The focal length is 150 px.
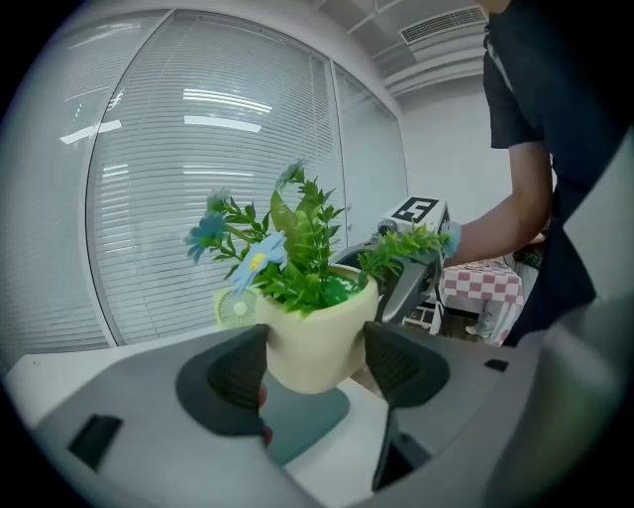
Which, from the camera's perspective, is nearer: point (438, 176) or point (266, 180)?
point (266, 180)

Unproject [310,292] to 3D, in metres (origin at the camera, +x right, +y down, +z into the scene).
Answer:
(-0.003, 0.021, 0.083)

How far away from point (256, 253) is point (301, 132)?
0.593 meters

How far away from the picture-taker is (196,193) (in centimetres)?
31.4

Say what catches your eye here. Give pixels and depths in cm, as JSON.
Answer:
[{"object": "pot", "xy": [316, 345], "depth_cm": 7.7}]

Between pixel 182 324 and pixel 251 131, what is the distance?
2.031ft

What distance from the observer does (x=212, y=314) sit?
1.256 ft

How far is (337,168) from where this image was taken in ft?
1.904

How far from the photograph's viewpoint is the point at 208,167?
1.040ft

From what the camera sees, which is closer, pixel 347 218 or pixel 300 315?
pixel 300 315

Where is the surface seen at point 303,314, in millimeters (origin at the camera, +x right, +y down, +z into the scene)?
(-7, 31, 76)

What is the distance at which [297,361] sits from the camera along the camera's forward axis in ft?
0.264

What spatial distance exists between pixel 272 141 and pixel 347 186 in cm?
35.9

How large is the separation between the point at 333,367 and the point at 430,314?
4.519 feet

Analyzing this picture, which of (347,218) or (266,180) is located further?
(347,218)

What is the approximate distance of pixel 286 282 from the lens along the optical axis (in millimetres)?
79

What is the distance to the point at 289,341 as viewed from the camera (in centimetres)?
7.9

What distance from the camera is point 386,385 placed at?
0.061 metres
